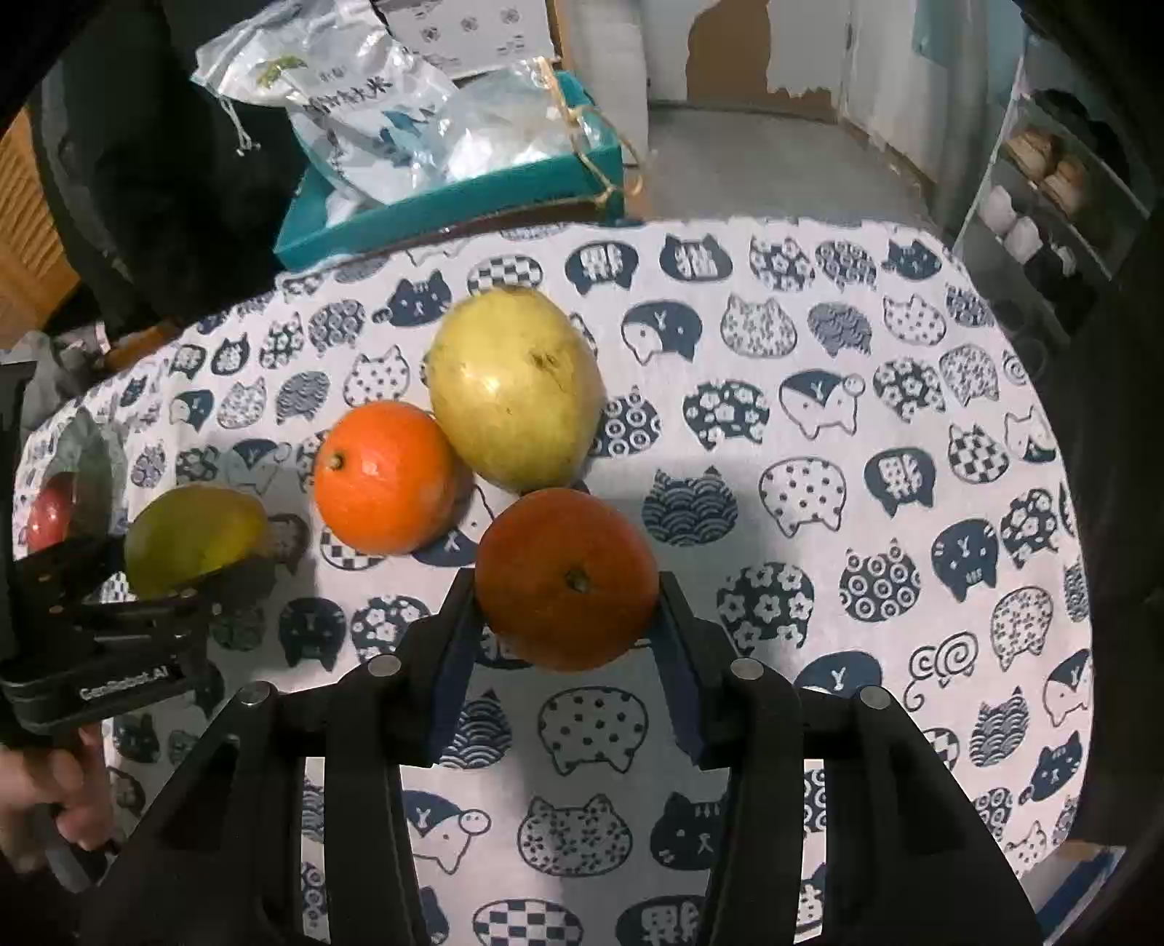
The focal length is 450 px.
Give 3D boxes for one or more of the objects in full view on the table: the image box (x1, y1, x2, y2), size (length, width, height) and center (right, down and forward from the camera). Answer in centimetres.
1. yellow pomelo: [426, 288, 605, 493]; [6.2, 5.9, 6.7]; [-2.2, -2.4, 17.3] cm

